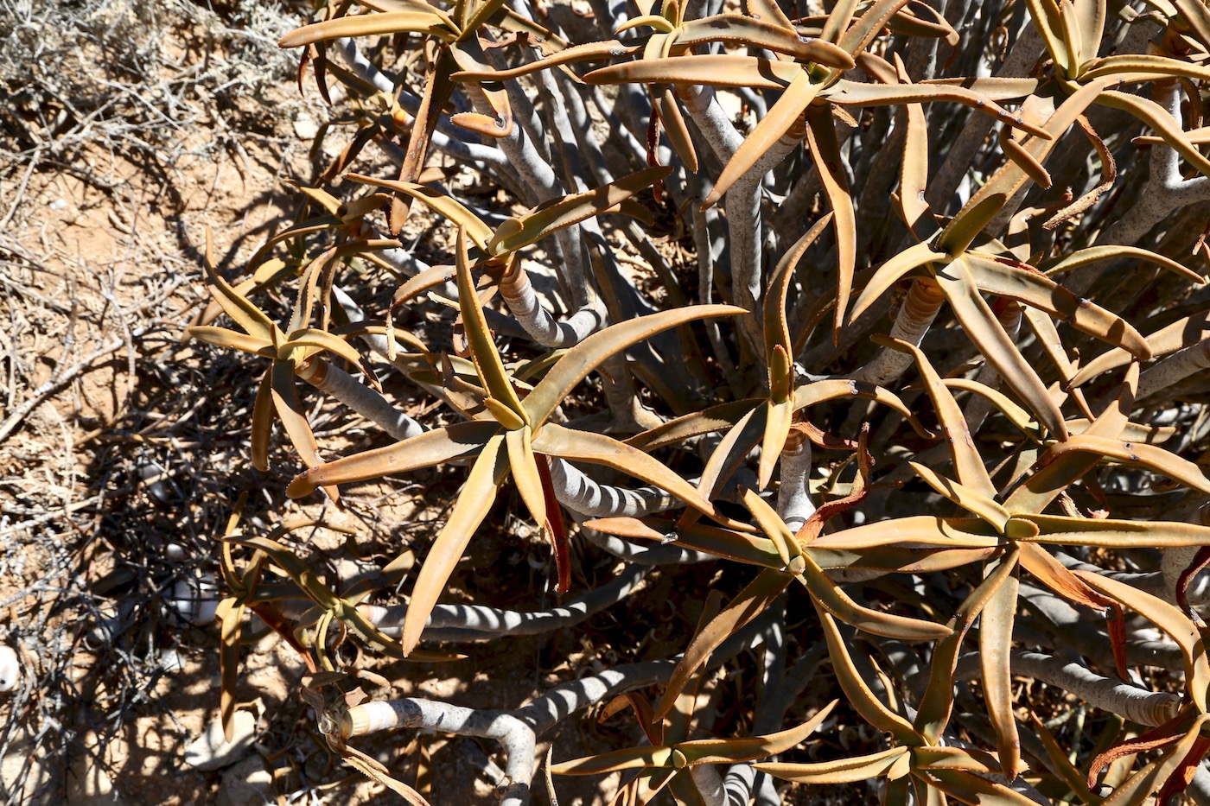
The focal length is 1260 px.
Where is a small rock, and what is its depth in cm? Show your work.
Pixel: (219, 745)
Endpoints: (189, 764), (256, 721)
Apparent size = sqrt((256 - 189)^2 + (764 - 721)^2) = 80 px
Real size ≈ 7.0 cm
Depth = focal length * real size / apparent size = 1260 * 7.0 / 80 = 110.2 cm
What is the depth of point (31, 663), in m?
1.11
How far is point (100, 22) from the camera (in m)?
1.31
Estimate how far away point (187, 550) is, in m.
1.17
